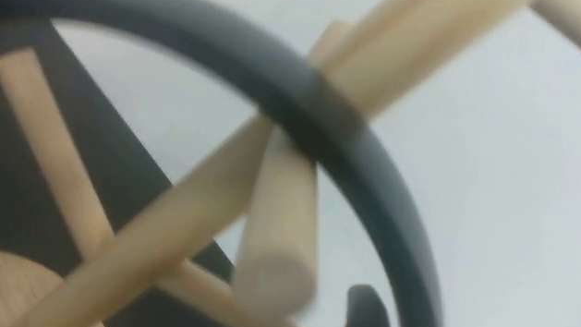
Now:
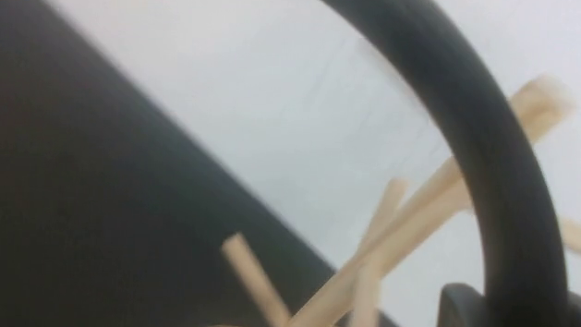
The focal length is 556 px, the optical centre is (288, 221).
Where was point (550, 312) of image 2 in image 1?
on the gripper
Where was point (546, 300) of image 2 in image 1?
on the gripper
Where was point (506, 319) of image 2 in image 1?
on the gripper
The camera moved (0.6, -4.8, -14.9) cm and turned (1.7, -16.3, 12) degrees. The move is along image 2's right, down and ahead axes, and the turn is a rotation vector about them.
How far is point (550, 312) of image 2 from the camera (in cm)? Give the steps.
In image 1: it moves with the camera, so can't triangulate
Estimated depth ~ 9.8 cm
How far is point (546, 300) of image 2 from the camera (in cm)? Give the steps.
In image 1: it moves with the camera, so can't triangulate
Estimated depth ~ 9.5 cm
